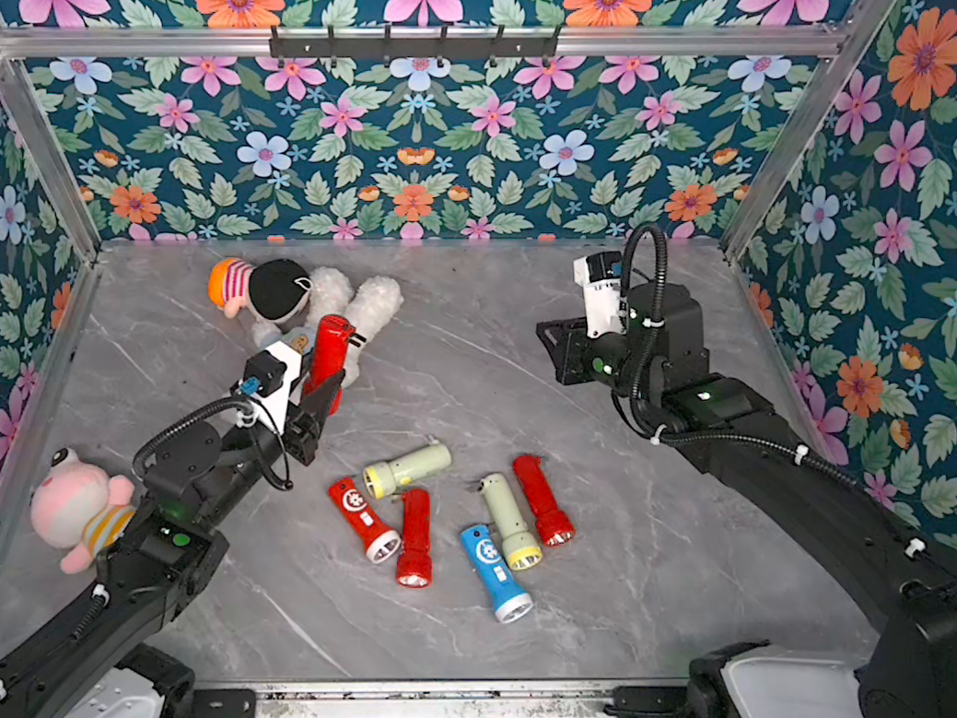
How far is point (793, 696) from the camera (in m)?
0.57
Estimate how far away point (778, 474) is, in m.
0.53
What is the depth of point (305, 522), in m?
0.91
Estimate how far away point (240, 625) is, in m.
0.82
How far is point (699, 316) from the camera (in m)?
0.62
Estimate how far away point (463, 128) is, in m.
1.08
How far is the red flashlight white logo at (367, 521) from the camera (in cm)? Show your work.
Real span ~ 12.1 cm
Opposite edges: (342, 480), (392, 562)
Span in pixels = sqrt((392 - 342)**2 + (562 - 480)**2) = 96 px
Focal length ~ 670 px
Distance = focal length * real span / span in pixels = 670 * 12.1 / 96 = 84.4 cm
